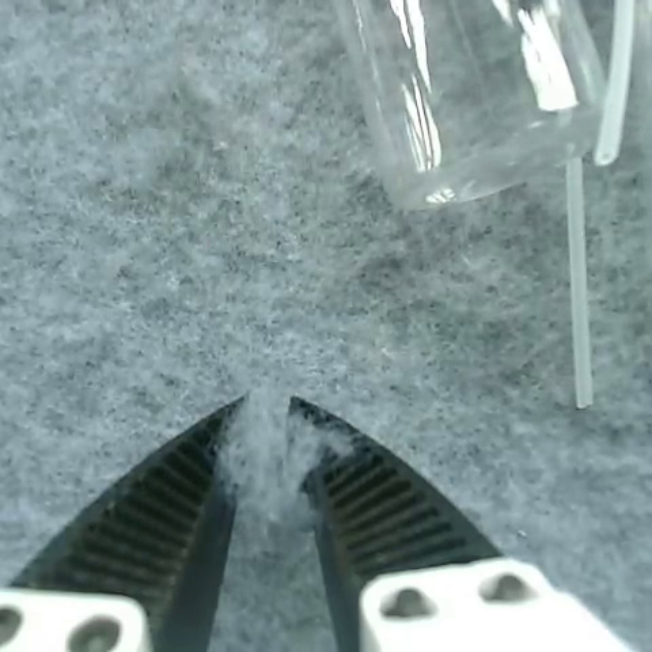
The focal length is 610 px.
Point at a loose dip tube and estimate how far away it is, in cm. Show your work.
Pixel: (577, 272)
Endpoints: (572, 159), (584, 407)
Size in pixels = √((584 − 572)² + (407 − 159)²) = 248 px
Real size ≈ 5.5 cm
Distance from the camera = focal length × real size ÷ size in pixels = 610 × 5.5 ÷ 248 = 13.5 cm
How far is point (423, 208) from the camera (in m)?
0.14
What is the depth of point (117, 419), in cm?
13.8
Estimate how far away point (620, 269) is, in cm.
13.5
